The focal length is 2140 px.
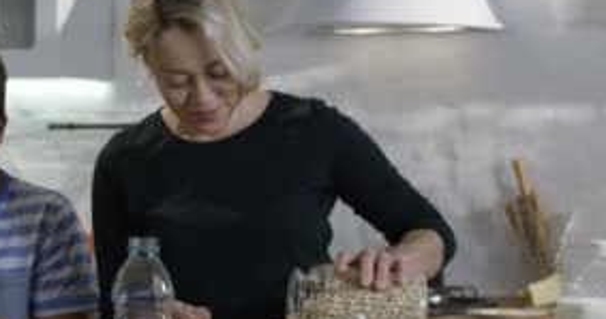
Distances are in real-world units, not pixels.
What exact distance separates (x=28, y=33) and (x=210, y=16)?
8.64ft

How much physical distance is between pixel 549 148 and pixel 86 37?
130 centimetres

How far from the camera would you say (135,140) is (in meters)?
3.51

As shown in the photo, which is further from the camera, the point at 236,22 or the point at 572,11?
the point at 572,11

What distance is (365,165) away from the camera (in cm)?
351

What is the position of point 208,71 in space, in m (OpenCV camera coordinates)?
(-0.15, -0.14, 3.29)

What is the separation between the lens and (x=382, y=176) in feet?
11.5

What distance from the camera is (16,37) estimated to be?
583cm

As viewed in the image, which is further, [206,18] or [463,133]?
[463,133]

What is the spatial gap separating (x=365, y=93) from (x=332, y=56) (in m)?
0.13

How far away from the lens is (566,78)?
5586 mm

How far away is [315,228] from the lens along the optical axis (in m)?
3.49

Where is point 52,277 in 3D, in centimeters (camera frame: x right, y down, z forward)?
(-37, 17, 315)

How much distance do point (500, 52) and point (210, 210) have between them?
7.61ft

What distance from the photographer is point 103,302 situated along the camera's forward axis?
135 inches

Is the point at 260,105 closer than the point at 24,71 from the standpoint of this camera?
Yes

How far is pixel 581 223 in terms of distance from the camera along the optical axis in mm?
5549

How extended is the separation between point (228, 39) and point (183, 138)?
0.88 ft

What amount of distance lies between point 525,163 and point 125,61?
117cm

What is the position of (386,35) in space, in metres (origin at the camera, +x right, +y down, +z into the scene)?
(0.22, -0.33, 5.76)

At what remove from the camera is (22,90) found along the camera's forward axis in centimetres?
608
